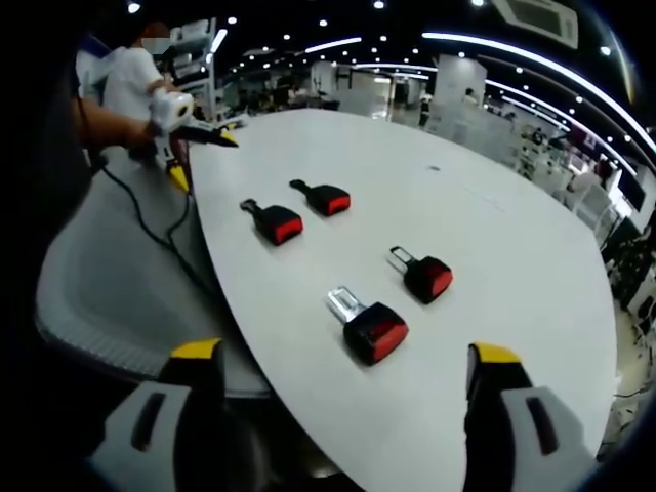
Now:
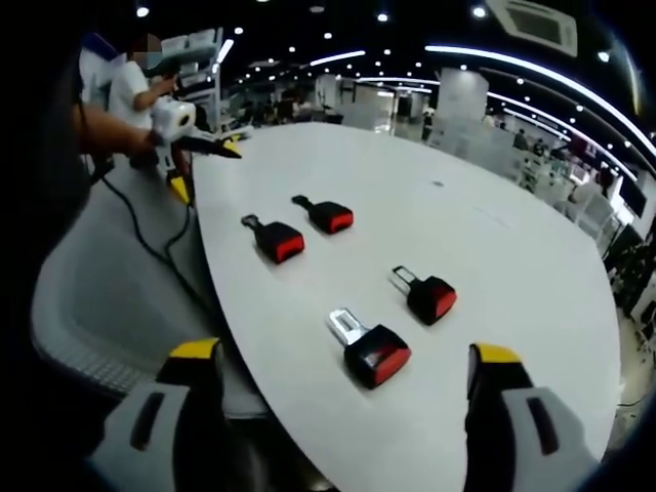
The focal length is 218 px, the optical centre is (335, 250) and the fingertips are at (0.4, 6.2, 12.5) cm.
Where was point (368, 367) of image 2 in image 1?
[367, 344]
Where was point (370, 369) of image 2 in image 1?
[369, 346]
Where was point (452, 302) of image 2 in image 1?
[448, 282]
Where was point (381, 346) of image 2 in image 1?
[379, 324]
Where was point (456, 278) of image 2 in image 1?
[452, 258]
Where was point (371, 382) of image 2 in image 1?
[370, 359]
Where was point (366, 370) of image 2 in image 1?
[365, 347]
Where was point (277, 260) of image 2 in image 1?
[276, 242]
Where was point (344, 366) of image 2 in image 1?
[344, 343]
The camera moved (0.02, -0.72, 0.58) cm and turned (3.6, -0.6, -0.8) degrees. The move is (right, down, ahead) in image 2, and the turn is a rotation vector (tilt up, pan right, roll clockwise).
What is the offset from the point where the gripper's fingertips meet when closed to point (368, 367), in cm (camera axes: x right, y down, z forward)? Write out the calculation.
Same point in image 1: (367, 344)
Lens distortion: too large to triangulate
Depth by eye ≈ 16.2 cm
Right of the camera ≈ 2.8 cm
Down from the camera ≈ 9.8 cm
From the fingertips = (right, down, depth) - fingertips = (2.8, 9.8, 16.2) - (0.4, 6.2, 12.5) = (2.4, 3.6, 3.7) cm
Between the fingers? no
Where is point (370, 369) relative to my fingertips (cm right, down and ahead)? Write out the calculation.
Same point in image 1: (369, 346)
Lens distortion: too large to triangulate
Depth by eye ≈ 16.1 cm
Right of the camera ≈ 3.0 cm
Down from the camera ≈ 9.9 cm
From the fingertips = (right, down, depth) - fingertips = (3.0, 9.9, 16.1) - (0.4, 6.2, 12.5) = (2.6, 3.7, 3.6) cm
Between the fingers? no
